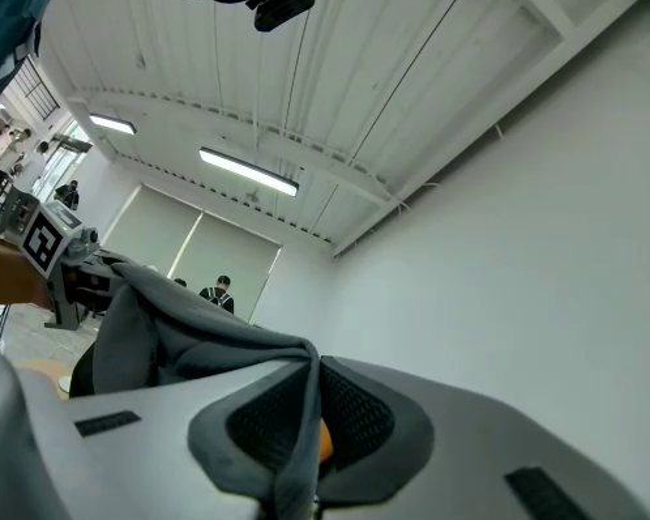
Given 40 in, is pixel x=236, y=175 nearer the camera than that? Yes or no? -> no
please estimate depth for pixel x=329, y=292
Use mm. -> 3244 mm
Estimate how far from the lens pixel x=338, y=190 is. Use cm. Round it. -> 221 cm
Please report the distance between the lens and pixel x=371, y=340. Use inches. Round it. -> 59 in
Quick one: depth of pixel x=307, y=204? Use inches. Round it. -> 106 in
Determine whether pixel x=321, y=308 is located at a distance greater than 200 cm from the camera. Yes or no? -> yes
